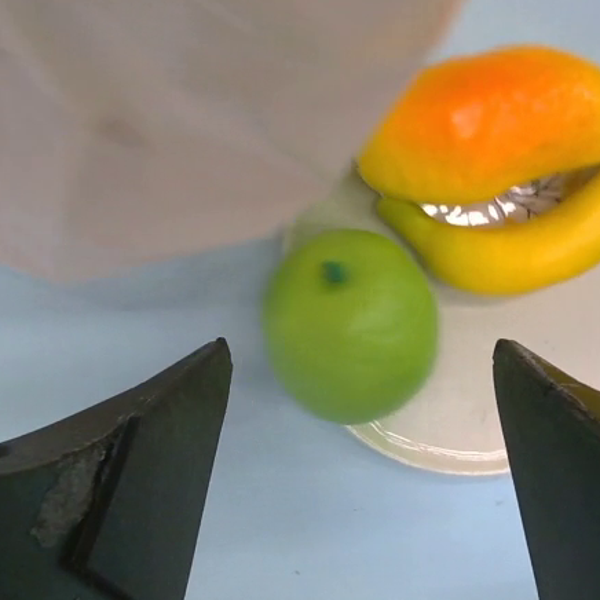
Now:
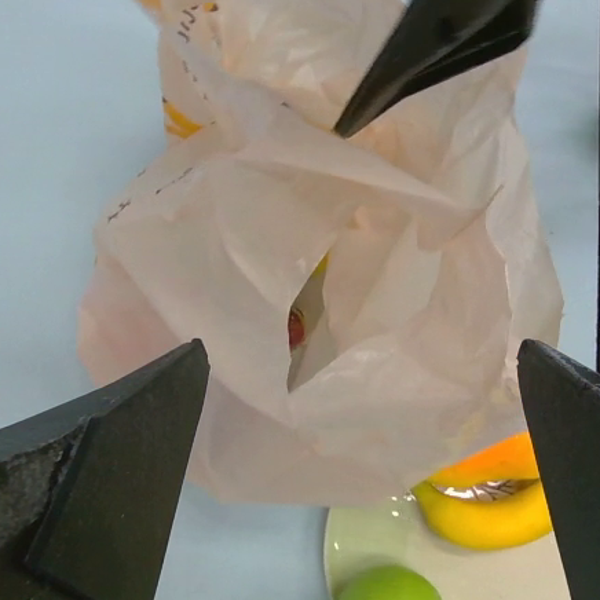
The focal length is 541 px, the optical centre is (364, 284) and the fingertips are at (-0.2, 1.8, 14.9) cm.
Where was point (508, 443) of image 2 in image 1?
[547, 111]
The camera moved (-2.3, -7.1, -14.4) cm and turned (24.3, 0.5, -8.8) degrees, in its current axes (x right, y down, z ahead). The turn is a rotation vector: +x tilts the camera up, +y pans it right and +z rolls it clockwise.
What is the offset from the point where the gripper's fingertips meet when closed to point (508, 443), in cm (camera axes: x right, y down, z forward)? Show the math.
In image 1: (547, 111)
Lens distortion: small
With the camera's turn undone = (547, 111) rotated by (-24.3, -0.5, 8.8) degrees = (542, 374)
Disparity in y = 374 − 443 = -69 px
Pixels from centre = 374 − 284 = 90 px
Depth = (focal length × move down − pixels from centre × move ahead) / disparity = (541 × (-7.1) − 90 × (-14.4)) / (-69) = (-3841.1 − (-1296)) / (-69) = -2545.1 / (-69) = 36.9 cm
Right of the camera ≈ 9.9 cm
Down from the camera ≈ 11.0 cm
Offset = (right, down, depth) − fingertips = (9.9, 11.0, 36.9) − (-0.2, 1.8, 14.9) = (10.1, 9.2, 22.0) cm
If I closed now, would that point be between the fingertips? no
